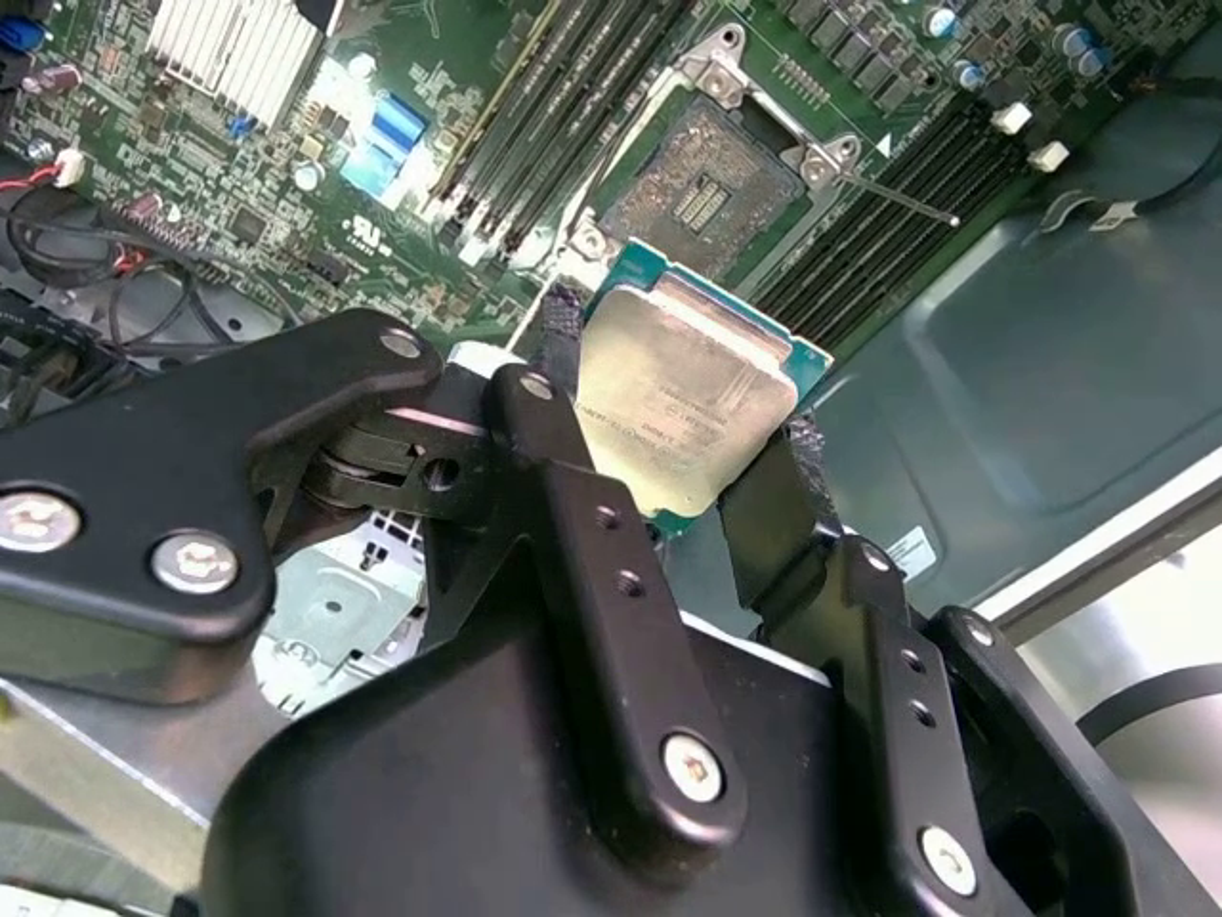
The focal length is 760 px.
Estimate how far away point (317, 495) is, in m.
0.100
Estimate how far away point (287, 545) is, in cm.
9.5
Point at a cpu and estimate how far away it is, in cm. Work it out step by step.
Pixel: (678, 392)
Endpoints: (581, 334), (759, 452)
Span in the image = √((759 - 581)² + (452 - 334)²) = 214 px
Actual span ≈ 4.3 cm
Depth = focal length · actual span / span in the image = 760 · 4.3 / 214 = 15.3 cm
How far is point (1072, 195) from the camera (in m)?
0.254
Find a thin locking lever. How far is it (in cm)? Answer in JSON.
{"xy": [913, 201], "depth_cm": 27.3}
